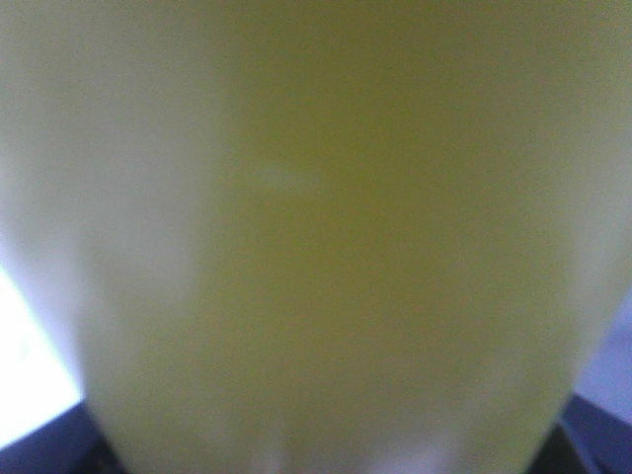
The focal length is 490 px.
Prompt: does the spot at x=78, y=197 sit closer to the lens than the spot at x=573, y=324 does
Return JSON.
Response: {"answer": true}

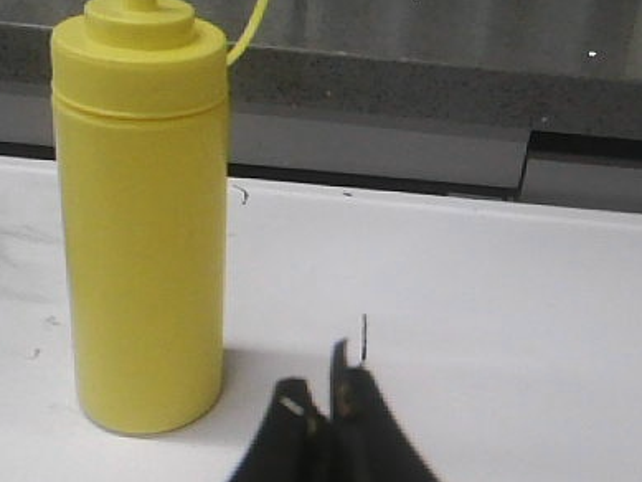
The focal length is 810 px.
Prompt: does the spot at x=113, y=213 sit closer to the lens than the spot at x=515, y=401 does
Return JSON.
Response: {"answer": true}

